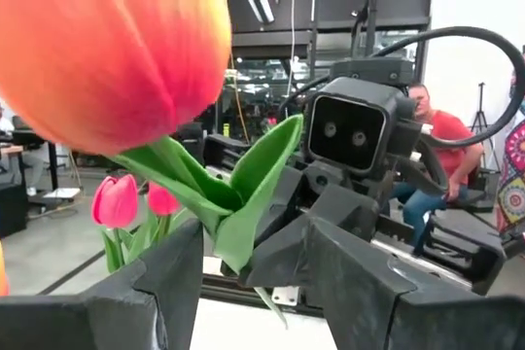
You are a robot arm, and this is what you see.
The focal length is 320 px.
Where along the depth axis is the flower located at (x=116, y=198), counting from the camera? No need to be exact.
about 10 inches
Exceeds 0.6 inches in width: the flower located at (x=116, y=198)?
yes
